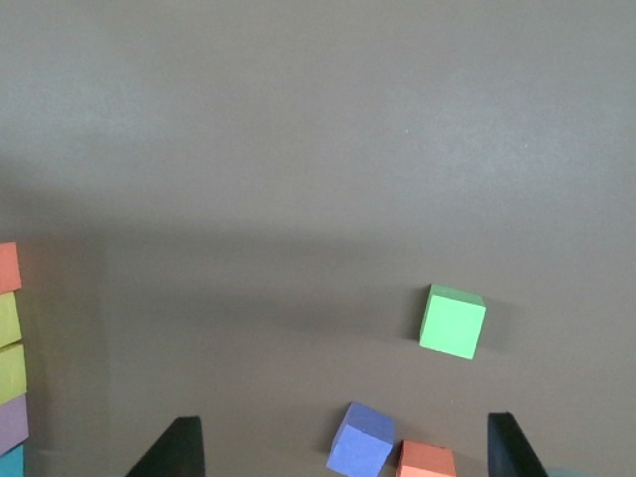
At what distance from the camera does the orange block at <427, 473> appear? -> ~54.6 centimetres
In the camera on the hand, the purple-blue cube at <364, 442> is how much up or down from the gripper center line? -> down 20.6 centimetres
What left-right and up-down translation of the end effector aligns it with the orange block at <427, 473>, leaving depth alone? -> right 7.0 centimetres, down 24.4 centimetres
fingertips—the green cube at <455, 311> distance? -> ~36.8 centimetres
Along the gripper's pointing direction, how far is the fingertip plane from the purple-blue cube at <364, 442>? -> ~35.7 centimetres
